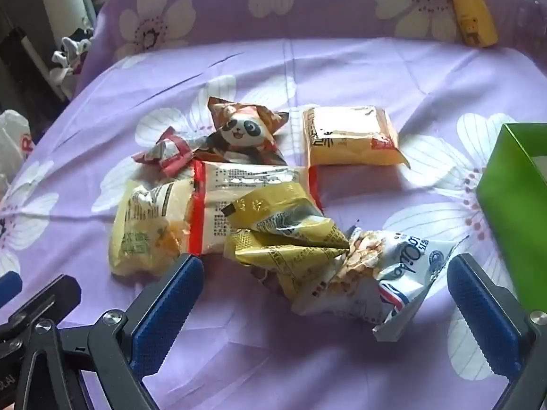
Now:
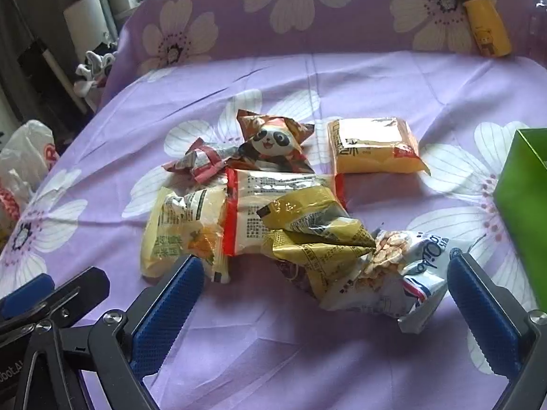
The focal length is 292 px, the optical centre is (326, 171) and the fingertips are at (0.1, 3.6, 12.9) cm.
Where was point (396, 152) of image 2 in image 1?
[374, 143]
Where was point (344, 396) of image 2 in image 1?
[319, 403]
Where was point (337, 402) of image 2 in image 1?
[312, 409]
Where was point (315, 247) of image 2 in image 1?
[283, 250]
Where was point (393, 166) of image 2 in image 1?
[371, 158]
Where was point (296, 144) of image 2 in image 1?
[268, 134]
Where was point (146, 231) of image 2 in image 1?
[113, 227]
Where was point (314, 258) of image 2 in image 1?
[282, 261]
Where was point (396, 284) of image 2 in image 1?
[371, 289]
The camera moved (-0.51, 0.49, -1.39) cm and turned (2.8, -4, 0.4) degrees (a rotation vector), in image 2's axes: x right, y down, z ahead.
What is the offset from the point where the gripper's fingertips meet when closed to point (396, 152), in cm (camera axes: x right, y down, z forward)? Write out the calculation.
In image 1: (374, 143)
Lens distortion: small
Corrected for the turn = (374, 143) rotated by (-2.8, 4, -0.4) degrees = (395, 157)
Shift in y = 157 - 152 = 5 px, too small to triangulate
Depth by eye ≈ 24.0 cm
Right of the camera ≈ 5.9 cm
Down from the camera ≈ -1.6 cm
Offset = (right, down, depth) - fingertips = (5.9, -1.6, 24.0) - (0.1, 3.6, 12.9) = (5.8, -5.2, 11.1) cm
Between the fingers? no
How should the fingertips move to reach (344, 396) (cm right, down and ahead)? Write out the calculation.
In image 1: (319, 403)
Lens distortion: too large to triangulate
Depth by eye ≈ 12.9 cm
Right of the camera ≈ 1.0 cm
Down from the camera ≈ 12.8 cm
Offset = (right, down, depth) - fingertips = (1.0, 12.8, 12.9) - (0.1, 3.6, 12.9) = (0.9, 9.2, 0.0) cm
Between the fingers? no
